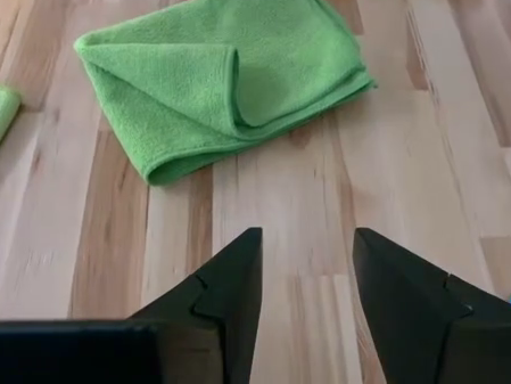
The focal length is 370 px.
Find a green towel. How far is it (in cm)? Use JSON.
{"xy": [217, 71], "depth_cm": 25.0}
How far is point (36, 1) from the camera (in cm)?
33.4
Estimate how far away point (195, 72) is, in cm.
25.4
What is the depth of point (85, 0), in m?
0.34
